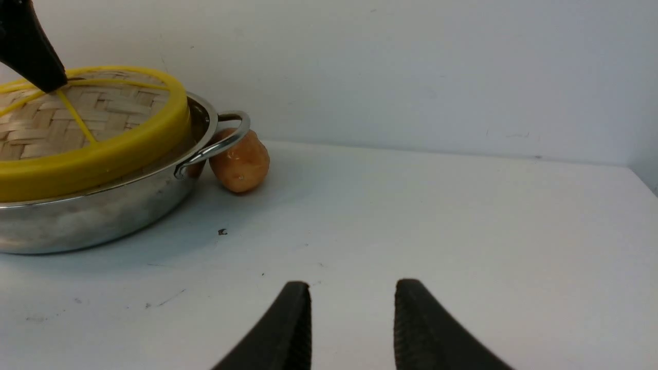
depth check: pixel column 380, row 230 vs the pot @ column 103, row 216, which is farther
Pixel column 380, row 230
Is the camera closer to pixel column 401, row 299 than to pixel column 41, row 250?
Yes
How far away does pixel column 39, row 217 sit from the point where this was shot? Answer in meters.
Roughly 0.336 meters
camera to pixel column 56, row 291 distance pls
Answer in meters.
Roughly 0.351 meters
